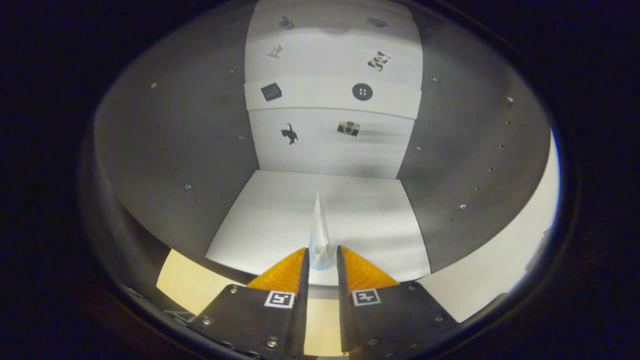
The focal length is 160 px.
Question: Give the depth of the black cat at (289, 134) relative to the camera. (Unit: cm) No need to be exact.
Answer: 32 cm.

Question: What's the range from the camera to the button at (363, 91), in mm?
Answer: 247 mm.

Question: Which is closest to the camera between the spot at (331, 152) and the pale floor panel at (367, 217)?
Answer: The pale floor panel at (367, 217).

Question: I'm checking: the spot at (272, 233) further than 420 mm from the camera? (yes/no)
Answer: No.

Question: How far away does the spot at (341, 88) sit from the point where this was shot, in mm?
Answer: 247 mm.

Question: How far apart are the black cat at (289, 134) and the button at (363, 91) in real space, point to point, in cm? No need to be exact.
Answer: 18 cm.

